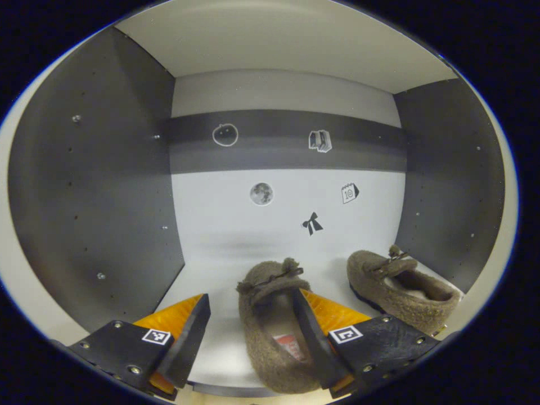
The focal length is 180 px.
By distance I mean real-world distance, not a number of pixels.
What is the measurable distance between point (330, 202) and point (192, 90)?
375 millimetres

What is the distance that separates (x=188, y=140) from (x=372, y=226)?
0.450 meters

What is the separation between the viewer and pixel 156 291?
0.676ft

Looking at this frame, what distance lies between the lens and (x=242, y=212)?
0.332 metres

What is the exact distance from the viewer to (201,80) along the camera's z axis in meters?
0.259

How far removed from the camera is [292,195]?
0.337 meters

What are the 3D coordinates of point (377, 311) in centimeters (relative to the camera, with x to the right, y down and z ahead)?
(17.2, 18.4, 18.7)

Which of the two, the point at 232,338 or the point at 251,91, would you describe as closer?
the point at 232,338

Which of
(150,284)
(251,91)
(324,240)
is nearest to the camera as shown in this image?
(150,284)

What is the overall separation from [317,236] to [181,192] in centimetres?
29.1

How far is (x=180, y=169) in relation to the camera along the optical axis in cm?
29.6

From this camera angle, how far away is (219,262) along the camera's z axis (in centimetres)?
35.3

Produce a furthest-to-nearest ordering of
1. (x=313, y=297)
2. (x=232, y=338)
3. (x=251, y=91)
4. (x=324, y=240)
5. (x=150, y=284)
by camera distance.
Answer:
(x=324, y=240)
(x=251, y=91)
(x=150, y=284)
(x=232, y=338)
(x=313, y=297)

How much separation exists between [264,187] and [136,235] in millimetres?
230

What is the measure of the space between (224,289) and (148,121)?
34.4 centimetres

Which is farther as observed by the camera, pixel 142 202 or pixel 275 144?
pixel 275 144

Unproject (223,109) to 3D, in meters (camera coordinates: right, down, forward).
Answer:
(-0.079, -0.193, 0.281)

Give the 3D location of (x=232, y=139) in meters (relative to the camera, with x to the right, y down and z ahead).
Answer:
(-0.064, -0.127, 0.297)

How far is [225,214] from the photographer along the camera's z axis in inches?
12.95

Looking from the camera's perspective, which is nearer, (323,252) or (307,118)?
(307,118)

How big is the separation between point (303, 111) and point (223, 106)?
0.150 m

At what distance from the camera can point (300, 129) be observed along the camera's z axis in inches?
12.14

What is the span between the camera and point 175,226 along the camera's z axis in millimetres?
316
